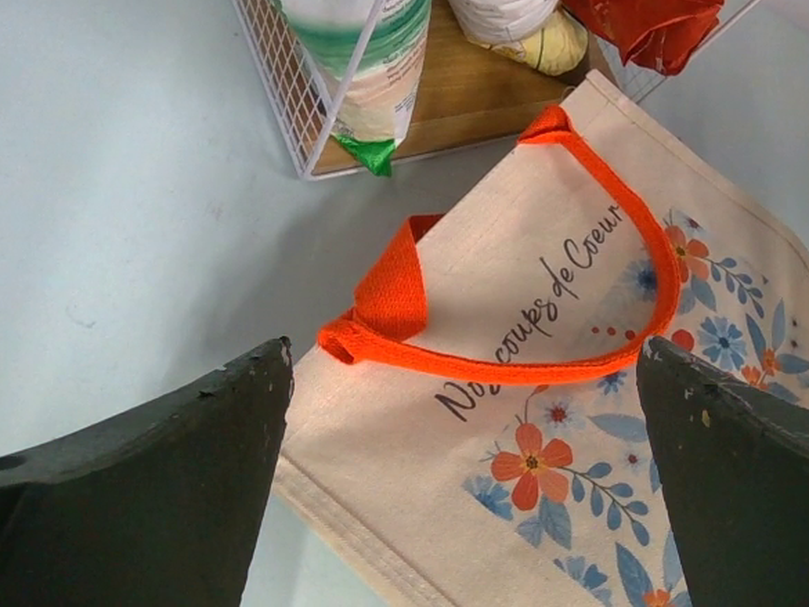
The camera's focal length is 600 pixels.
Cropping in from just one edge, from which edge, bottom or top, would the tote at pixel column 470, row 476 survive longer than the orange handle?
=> top
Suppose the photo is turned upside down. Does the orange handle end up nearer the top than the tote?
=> no
